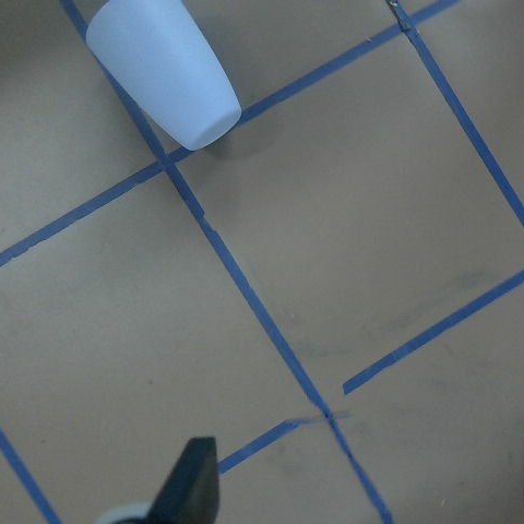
> Alignment to the cup at x=150, y=43, two components please: lateral and vertical. [cm] A rough figure will do.
Left by 14 centimeters and up by 19 centimeters
> In the approach direction, what's the distance between the fingertips and the cup at x=150, y=43, in cm? A rough figure will do.
Roughly 22 centimeters
